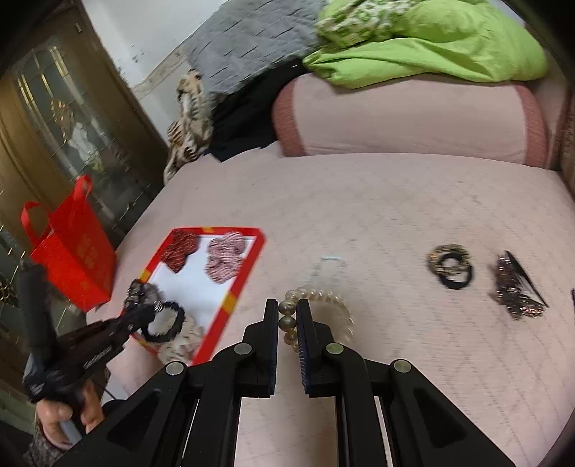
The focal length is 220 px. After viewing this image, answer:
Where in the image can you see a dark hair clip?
(516, 287)

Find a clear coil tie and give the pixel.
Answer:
(332, 258)

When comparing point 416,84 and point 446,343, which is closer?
point 446,343

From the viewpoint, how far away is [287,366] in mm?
236

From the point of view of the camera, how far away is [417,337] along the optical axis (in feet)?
0.662

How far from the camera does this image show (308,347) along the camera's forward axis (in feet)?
0.267

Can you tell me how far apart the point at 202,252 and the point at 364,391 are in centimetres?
41.0

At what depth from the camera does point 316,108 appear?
1.552 ft

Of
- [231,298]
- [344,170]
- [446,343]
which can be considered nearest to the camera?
[446,343]

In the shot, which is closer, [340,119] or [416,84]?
[416,84]

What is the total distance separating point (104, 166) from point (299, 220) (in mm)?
1122

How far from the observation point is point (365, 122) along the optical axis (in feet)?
1.434

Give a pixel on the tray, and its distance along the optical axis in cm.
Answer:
[230,301], 30.4 cm

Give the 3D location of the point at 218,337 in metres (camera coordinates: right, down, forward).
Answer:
(-0.092, 0.126, 0.283)

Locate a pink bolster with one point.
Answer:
(406, 119)

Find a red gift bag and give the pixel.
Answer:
[72, 251]

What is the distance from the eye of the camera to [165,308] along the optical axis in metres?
0.214

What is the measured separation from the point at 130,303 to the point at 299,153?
554 mm

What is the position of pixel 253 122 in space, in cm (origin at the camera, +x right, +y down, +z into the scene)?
(-9.7, -40.1, 61.9)

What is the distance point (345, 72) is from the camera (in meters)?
0.357

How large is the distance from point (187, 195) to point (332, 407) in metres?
0.680

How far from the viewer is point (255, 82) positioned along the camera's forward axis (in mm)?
559
